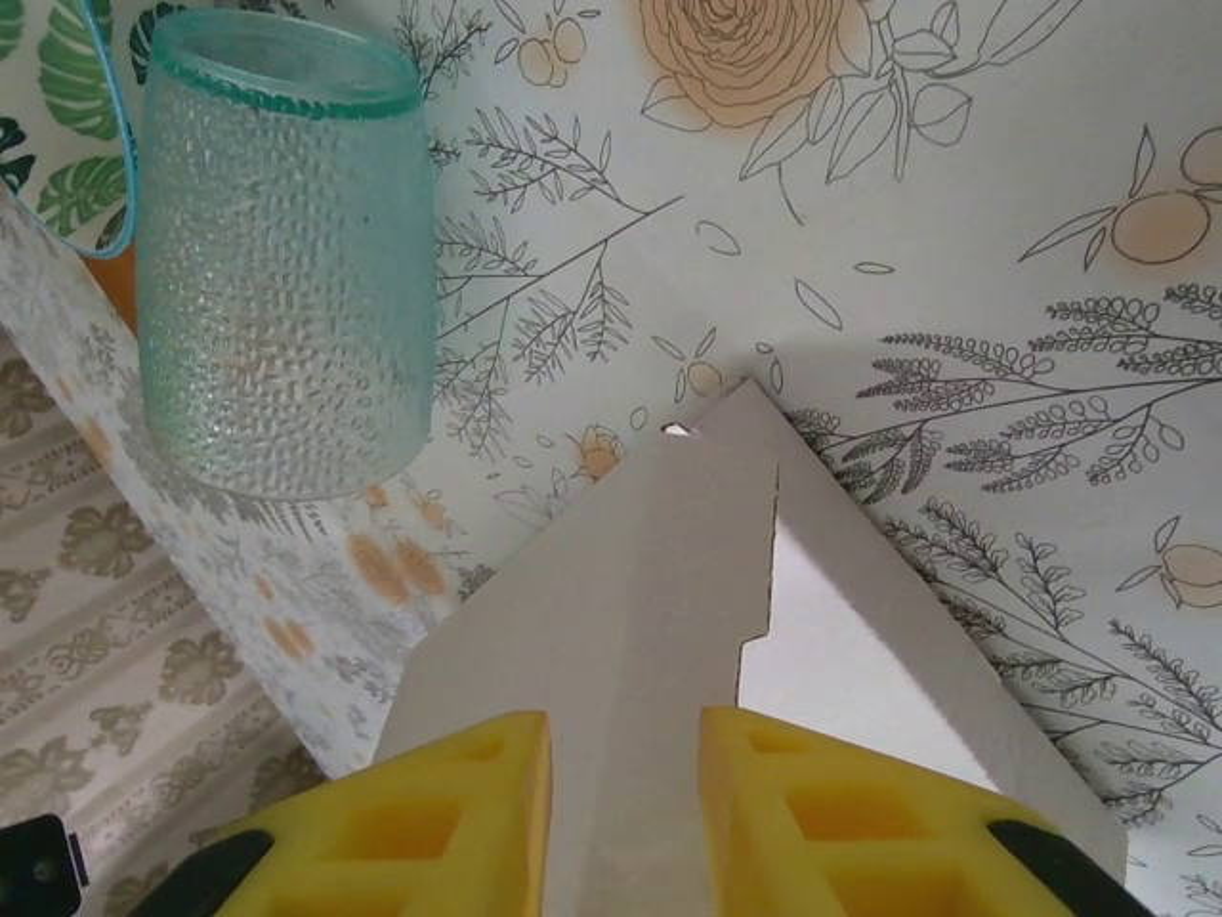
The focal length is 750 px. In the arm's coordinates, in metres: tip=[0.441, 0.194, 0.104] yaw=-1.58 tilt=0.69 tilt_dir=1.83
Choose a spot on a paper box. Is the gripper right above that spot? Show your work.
Paper box: at (715, 574)
Spot straight below the gripper: (891, 429)
Error right in the image ≈ -0.011 m
Error up in the image ≈ -0.009 m
Image right, in the arm's axes = (cos(yaw), sin(yaw)) = (cos(-1.58), sin(-1.58)) = (-0.009, -1.000)
Image up, in the arm's axes = (-sin(yaw), cos(yaw)) = (1.000, -0.009)
Move = error right × image right + error up × image up = -0.011 × (-0.009, -1.000) + (-0.009) × (1.000, -0.009) = (-0.009, 0.011) m
Target = tip + move = (0.441, 0.194) + (-0.009, 0.011) = (0.432, 0.205) m
Distance to move = √((-0.009)² + 0.011²) = 0.014 m
Lined up (within 0.02 m)? 0.014 < 0.02, so yes
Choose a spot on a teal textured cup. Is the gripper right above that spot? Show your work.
Teal textured cup: at (287, 285)
Spot straight below the gripper: (891, 429)
Error right in the image ≈ -0.116 m
Error up in the image ≈ 0.023 m
Image right, in the arm's axes = (cos(yaw), sin(yaw)) = (cos(-1.58), sin(-1.58)) = (-0.009, -1.000)
Image up, in the arm's axes = (-sin(yaw), cos(yaw)) = (1.000, -0.009)
Move = error right × image right + error up × image up = -0.116 × (-0.009, -1.000) + 0.023 × (1.000, -0.009) = (0.024, 0.116) m
Target = tip + move = (0.441, 0.194) + (0.024, 0.116) = (0.465, 0.310) m
Distance to move = √(0.024² + 0.116²) = 0.118 m
Lined up (within 0.02 m)? 0.118 ≥ 0.02, so no
